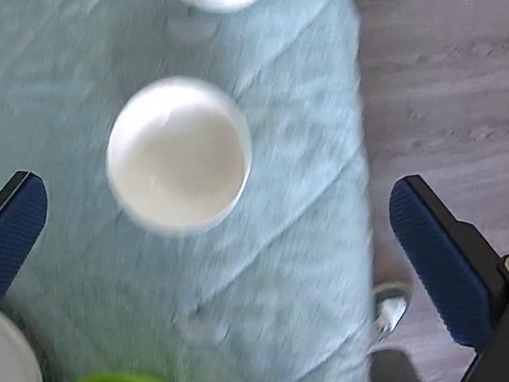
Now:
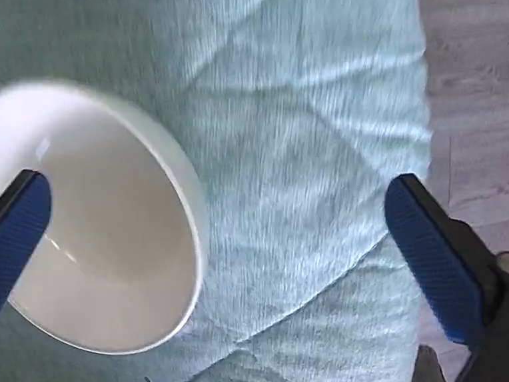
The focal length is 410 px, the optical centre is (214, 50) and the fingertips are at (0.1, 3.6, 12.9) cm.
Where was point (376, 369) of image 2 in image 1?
[343, 262]
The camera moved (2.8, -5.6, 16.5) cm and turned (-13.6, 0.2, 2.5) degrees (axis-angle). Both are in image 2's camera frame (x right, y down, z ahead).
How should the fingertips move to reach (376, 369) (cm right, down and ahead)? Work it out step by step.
Match in image 1: (343, 262)
Lens distortion: too large to triangulate
Depth by eye ≈ 13.3 cm
Right of the camera ≈ 7.4 cm
Down from the camera ≈ 14.5 cm
Offset = (right, down, depth) − fingertips = (7.4, 14.5, 13.3) − (0.1, 3.6, 12.9) = (7.3, 10.9, 0.4) cm
Between the fingers? no
